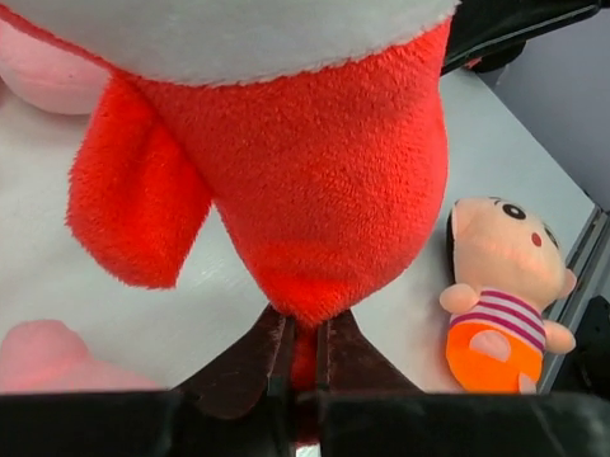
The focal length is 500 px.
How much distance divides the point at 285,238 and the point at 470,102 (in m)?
0.586

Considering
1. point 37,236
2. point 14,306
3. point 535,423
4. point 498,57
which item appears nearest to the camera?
point 535,423

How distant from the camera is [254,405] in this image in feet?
0.213

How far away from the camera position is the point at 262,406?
0.067m

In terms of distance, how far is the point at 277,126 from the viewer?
0.085 meters

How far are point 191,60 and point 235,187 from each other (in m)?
0.028

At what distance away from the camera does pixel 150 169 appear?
0.298 feet

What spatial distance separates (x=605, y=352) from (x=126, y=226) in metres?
0.495

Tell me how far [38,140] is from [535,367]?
0.404 m

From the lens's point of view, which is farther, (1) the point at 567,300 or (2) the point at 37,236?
(1) the point at 567,300

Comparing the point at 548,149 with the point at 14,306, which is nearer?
the point at 14,306

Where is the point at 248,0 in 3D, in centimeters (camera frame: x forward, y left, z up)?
(6.9, 0.8, 3.1)

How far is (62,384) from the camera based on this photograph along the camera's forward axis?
0.737ft

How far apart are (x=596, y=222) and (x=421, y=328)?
363 mm

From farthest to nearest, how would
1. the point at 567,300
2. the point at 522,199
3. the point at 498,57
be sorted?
1. the point at 498,57
2. the point at 522,199
3. the point at 567,300

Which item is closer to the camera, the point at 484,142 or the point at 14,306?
the point at 14,306

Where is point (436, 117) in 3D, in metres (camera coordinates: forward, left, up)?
(0.096, -0.026, 0.022)

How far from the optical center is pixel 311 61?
0.248ft

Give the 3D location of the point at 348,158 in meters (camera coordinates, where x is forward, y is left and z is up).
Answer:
(0.090, -0.008, 0.013)

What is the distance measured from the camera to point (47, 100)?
337mm

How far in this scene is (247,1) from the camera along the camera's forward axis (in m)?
0.069

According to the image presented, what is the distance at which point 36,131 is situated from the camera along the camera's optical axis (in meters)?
0.360
